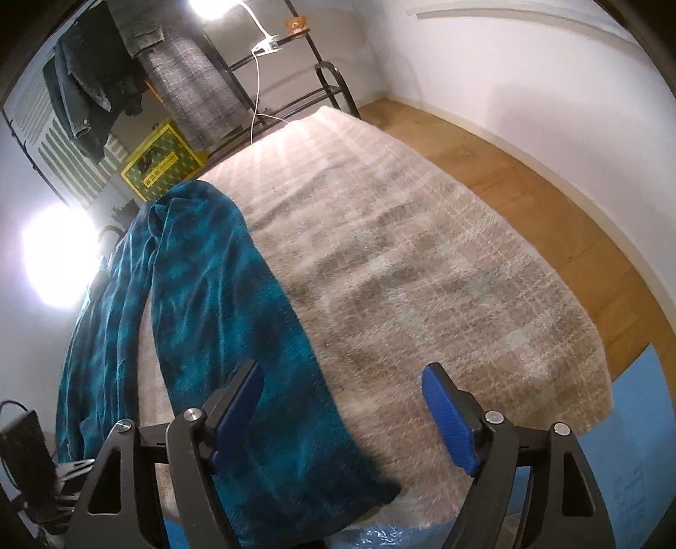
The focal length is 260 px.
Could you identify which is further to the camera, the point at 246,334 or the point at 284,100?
the point at 284,100

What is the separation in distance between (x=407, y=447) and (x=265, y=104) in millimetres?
1514

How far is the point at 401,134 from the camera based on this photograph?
89.2cm

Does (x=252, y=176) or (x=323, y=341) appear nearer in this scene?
(x=323, y=341)

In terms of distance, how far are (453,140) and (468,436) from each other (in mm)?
979

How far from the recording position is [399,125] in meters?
0.945

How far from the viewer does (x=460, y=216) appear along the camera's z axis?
19.0 cm

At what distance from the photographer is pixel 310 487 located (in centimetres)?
11.5

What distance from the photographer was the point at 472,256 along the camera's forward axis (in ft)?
0.545

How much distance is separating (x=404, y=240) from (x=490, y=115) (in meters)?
0.775

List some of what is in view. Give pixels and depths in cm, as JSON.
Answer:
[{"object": "bed", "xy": [423, 262], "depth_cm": 17.9}]

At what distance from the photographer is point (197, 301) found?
22.8cm

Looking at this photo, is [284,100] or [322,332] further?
[284,100]

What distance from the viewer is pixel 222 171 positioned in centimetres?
46.6

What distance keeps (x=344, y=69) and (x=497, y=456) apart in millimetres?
1594

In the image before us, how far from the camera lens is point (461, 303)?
15.2cm

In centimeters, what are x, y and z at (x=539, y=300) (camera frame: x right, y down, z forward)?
(12.5, 0.5, 13.0)

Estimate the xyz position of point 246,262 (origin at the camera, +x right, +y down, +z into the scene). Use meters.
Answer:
(-0.088, -0.028, 0.228)
